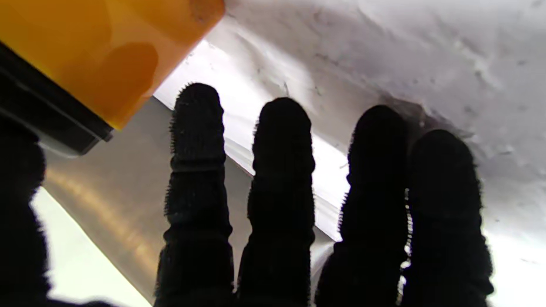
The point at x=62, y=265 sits 14.9 inches from the camera.
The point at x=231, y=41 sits 5.5 inches from the camera.
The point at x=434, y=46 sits 2.8 inches from the camera.
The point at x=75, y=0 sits 3.0 inches from the camera.
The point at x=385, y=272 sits 3.7 inches from the camera.
